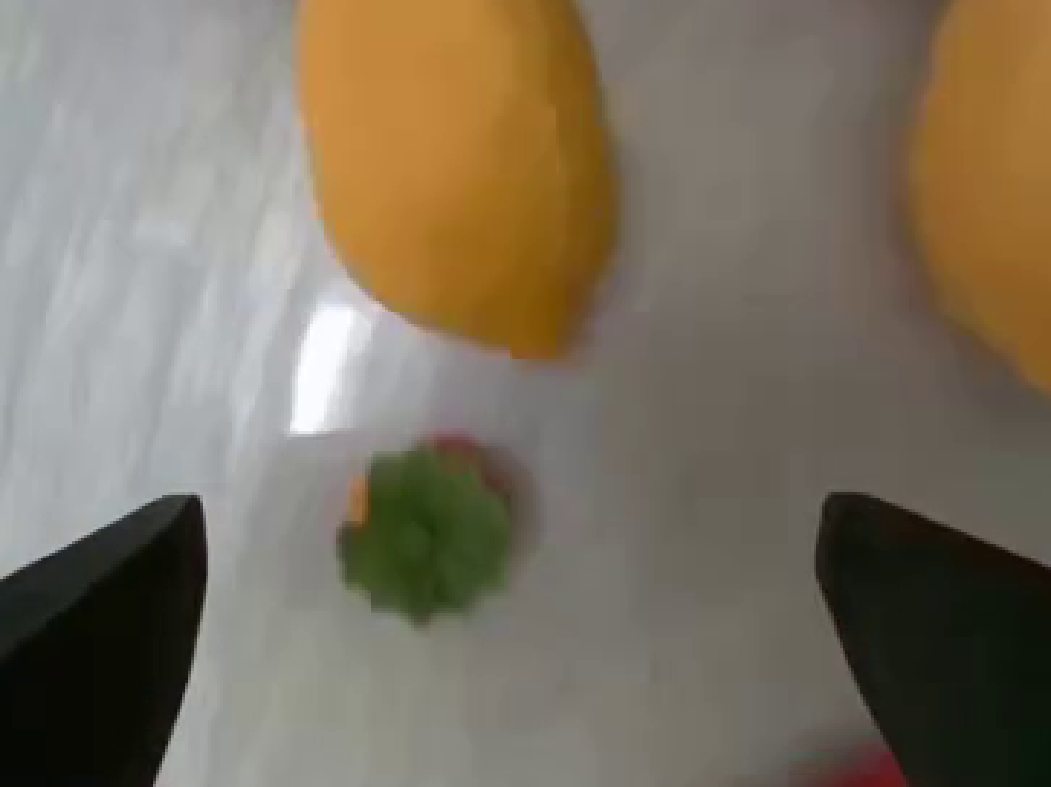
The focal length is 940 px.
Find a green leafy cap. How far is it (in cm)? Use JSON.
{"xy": [424, 530], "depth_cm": 17.6}
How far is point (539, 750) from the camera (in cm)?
18.4
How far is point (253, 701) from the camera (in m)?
0.19
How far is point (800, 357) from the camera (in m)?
0.18
